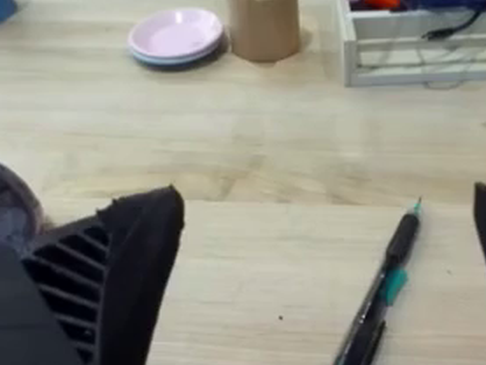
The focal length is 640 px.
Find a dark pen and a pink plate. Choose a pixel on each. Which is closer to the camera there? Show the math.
Dark pen: at (369, 325), depth ≈ 32.7 cm
Pink plate: at (178, 34), depth ≈ 54.9 cm
Comparison: 32.7 < 54.9
Closer to the camera: dark pen
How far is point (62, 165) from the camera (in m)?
0.435
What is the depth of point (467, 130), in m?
0.457
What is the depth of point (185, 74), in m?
0.518
